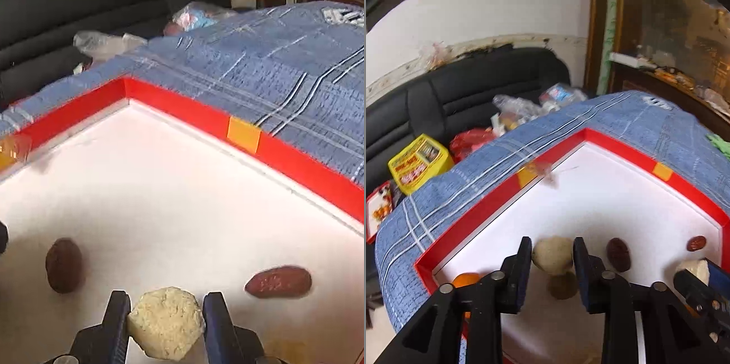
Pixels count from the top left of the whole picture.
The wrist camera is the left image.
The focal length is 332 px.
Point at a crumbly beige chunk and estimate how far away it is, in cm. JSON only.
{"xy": [166, 324], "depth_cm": 10.5}
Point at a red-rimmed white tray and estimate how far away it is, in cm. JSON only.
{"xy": [321, 173], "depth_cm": 17.6}
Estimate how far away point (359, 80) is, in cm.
28.3
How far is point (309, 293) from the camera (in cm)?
15.2
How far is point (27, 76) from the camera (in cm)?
88.0
